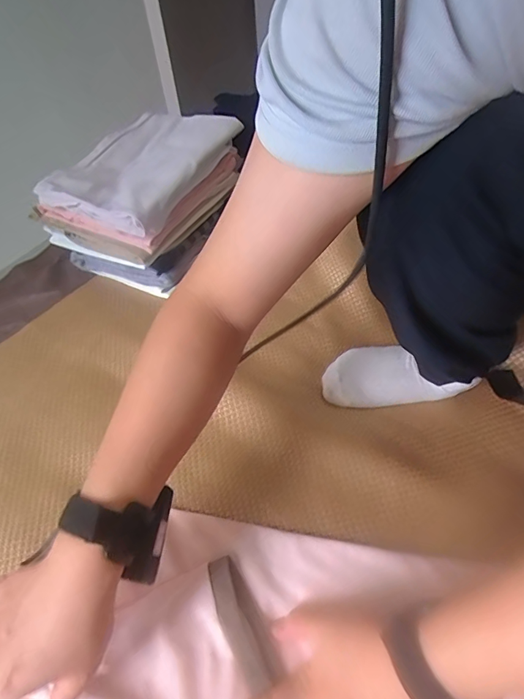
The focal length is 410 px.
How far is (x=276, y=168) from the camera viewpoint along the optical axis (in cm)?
22.0

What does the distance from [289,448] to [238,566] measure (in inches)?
5.03

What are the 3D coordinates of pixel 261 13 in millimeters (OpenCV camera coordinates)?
(-5, -1687, 2061)

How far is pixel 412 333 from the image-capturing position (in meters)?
0.381

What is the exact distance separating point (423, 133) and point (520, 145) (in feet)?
0.159

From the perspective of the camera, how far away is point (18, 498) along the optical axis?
0.425 meters

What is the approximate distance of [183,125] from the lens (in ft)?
2.090

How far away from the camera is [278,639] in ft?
1.078

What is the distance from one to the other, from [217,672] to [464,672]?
0.596 ft

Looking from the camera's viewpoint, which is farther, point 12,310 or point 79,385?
point 12,310

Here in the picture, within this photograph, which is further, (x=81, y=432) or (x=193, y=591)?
(x=81, y=432)

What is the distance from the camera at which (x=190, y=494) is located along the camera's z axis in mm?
414

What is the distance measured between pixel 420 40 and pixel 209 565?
38.2cm

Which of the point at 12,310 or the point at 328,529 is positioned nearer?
the point at 328,529

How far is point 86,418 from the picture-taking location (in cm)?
48.7

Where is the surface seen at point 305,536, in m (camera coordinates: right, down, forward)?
(0.040, 0.170, 0.374)

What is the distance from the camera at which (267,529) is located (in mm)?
380

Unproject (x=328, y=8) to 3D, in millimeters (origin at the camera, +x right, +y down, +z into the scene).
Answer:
(27, -138, 166)

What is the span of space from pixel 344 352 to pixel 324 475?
0.186 metres

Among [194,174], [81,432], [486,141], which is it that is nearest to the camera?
[486,141]

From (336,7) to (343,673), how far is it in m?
0.384

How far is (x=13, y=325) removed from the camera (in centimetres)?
60.9

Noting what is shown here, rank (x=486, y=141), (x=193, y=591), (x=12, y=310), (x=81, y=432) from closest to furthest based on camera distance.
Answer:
(x=486, y=141)
(x=193, y=591)
(x=81, y=432)
(x=12, y=310)
